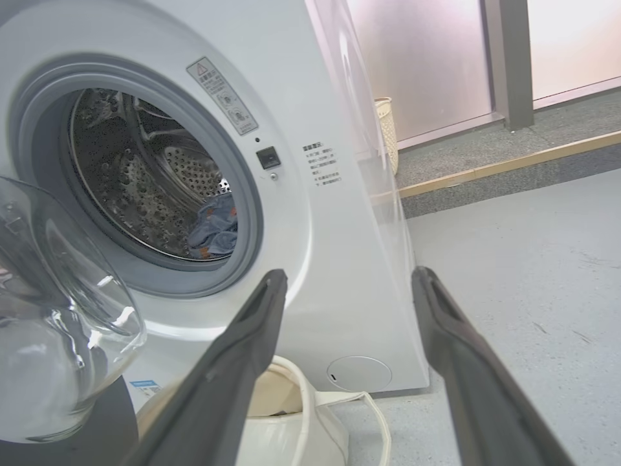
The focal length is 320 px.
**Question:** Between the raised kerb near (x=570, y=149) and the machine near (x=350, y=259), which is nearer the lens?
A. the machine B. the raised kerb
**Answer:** A

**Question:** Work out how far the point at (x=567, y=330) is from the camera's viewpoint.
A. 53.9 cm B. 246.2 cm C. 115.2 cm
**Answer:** A

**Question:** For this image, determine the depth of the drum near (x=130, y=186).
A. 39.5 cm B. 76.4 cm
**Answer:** B

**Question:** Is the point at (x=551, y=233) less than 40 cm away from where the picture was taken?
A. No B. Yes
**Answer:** A

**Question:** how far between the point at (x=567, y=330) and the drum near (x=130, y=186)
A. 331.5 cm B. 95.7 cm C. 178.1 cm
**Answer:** B

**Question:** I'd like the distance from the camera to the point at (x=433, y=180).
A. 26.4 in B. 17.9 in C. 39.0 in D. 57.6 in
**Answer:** C

